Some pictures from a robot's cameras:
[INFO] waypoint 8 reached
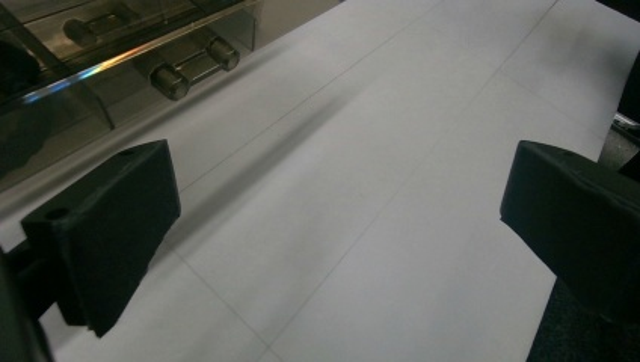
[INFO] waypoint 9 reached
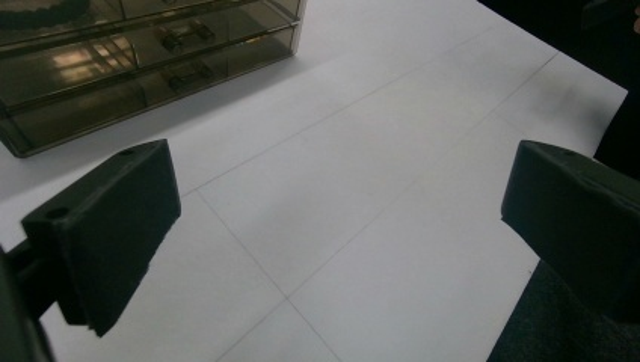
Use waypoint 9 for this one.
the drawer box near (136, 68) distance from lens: 8 in
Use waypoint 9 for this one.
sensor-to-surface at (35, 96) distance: 7 in
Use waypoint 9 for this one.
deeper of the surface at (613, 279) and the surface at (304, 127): the surface at (304, 127)
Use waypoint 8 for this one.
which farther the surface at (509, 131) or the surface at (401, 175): the surface at (509, 131)
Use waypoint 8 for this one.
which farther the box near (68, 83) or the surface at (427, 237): the surface at (427, 237)
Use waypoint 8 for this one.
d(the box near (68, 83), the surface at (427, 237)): 7 in
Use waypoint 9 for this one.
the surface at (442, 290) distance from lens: 8 in
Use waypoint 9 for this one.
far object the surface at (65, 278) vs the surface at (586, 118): the surface at (586, 118)
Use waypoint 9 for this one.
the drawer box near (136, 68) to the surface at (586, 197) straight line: 9 in
